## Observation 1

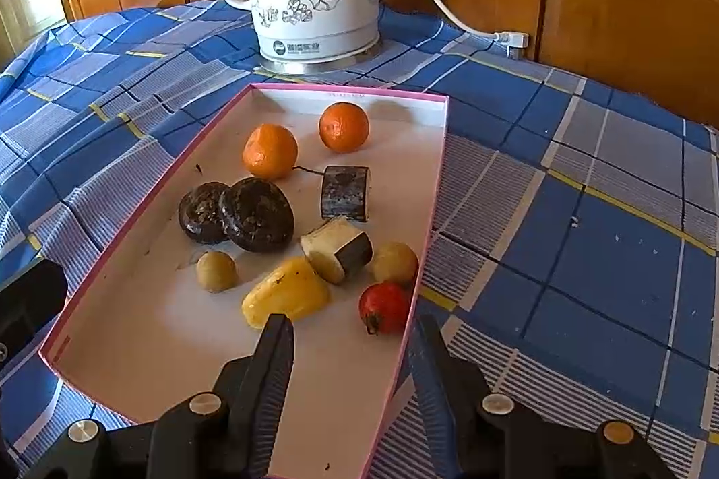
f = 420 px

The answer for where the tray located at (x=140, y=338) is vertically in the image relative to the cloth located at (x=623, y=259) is down.
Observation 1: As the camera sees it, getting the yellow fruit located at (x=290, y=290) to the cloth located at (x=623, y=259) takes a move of 0.220m right, 0.008m up and 0.031m forward.
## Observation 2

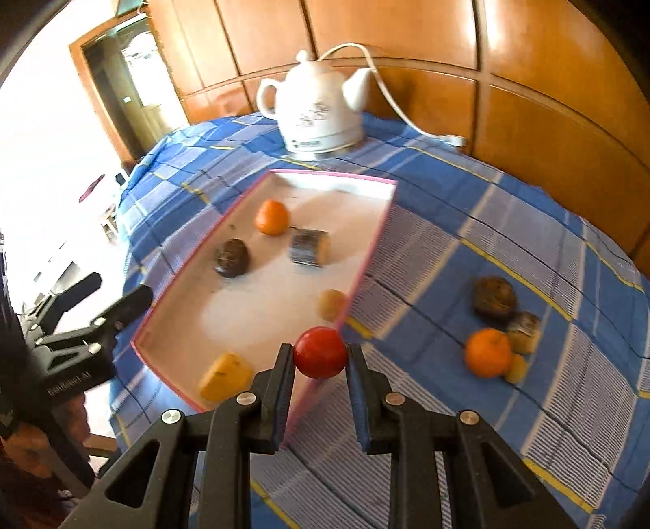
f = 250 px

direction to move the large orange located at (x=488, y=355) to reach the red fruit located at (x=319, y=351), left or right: left
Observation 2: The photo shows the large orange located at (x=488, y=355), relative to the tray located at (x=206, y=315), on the right.
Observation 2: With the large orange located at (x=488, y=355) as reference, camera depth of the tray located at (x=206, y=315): farther.
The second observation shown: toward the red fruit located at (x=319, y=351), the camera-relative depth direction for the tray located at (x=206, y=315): closer
